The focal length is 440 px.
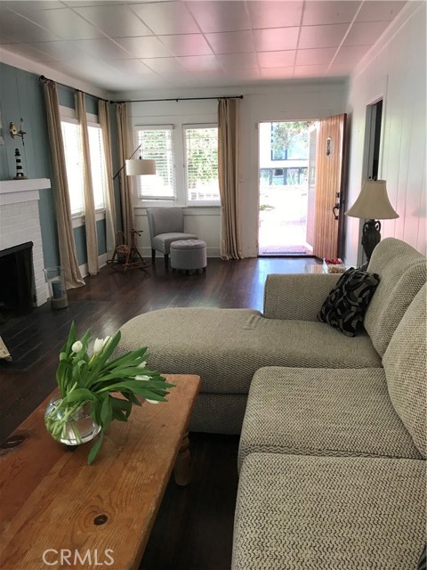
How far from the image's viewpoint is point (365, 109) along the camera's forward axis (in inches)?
195

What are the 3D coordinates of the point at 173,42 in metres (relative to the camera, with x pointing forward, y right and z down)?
(4.07, -0.37, -2.22)

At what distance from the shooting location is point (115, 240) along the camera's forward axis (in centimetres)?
700

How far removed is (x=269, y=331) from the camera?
8.16ft

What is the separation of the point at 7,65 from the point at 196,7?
2.19 meters

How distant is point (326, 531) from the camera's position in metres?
1.13

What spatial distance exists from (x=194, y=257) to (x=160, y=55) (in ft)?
8.17

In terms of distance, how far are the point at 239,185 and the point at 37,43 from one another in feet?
11.5

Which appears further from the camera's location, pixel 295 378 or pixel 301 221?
pixel 301 221

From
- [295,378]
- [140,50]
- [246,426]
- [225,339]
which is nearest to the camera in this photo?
[246,426]

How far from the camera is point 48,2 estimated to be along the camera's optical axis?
10.00ft

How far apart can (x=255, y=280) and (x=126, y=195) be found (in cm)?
273

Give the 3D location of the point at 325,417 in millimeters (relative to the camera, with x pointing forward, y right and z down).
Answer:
(1644, 413, 488)

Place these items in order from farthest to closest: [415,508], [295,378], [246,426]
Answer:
1. [295,378]
2. [246,426]
3. [415,508]

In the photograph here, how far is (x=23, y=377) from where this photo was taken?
308 cm

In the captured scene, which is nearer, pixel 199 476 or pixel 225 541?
pixel 225 541

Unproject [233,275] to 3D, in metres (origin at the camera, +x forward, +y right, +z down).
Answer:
(5.98, 0.27, -0.13)

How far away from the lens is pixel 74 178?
5.85 metres

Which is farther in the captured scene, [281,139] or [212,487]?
[281,139]

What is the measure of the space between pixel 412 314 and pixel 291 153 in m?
7.77

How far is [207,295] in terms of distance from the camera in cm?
507

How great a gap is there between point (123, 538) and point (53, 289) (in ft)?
12.5

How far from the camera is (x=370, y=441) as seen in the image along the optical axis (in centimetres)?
152
